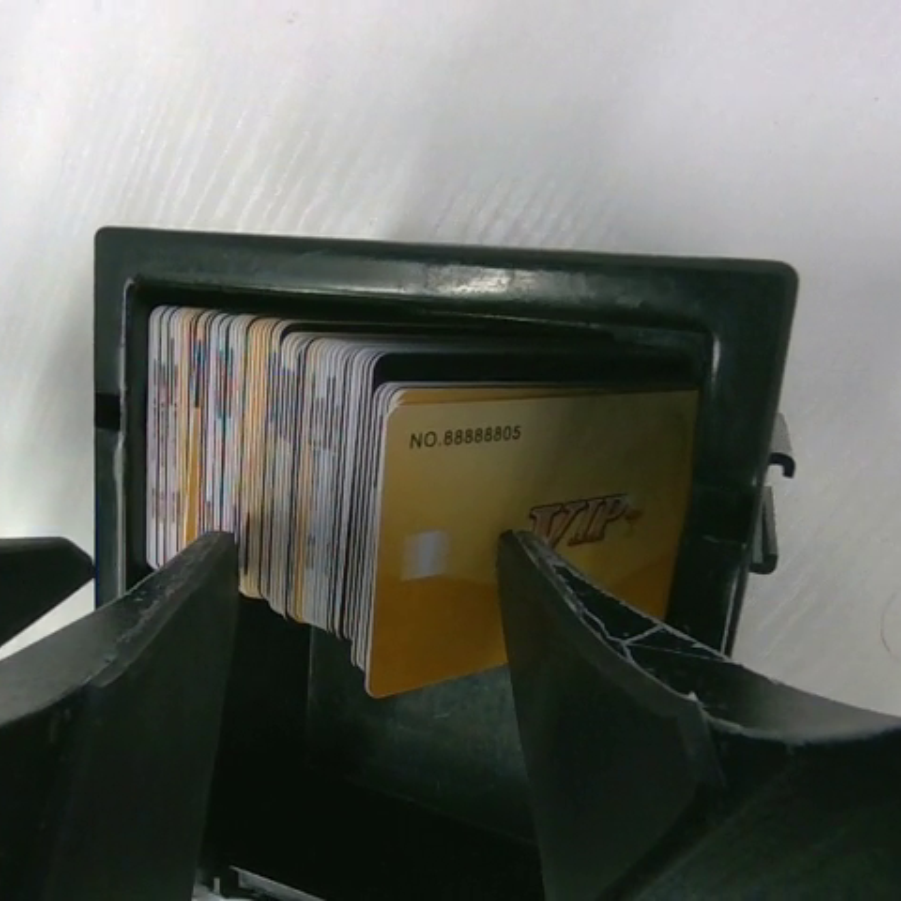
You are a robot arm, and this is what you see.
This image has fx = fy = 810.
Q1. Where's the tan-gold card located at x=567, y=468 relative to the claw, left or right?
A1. Right.

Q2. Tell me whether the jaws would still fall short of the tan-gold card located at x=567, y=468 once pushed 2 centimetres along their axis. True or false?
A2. False.

